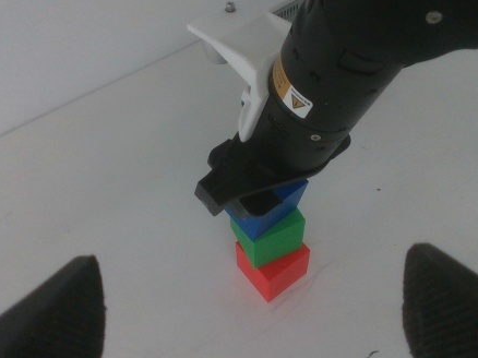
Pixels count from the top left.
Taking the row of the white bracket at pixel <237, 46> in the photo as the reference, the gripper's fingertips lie below it.
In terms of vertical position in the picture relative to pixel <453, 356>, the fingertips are further up.
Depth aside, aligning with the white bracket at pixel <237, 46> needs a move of 1 cm to the left and 3 cm up.
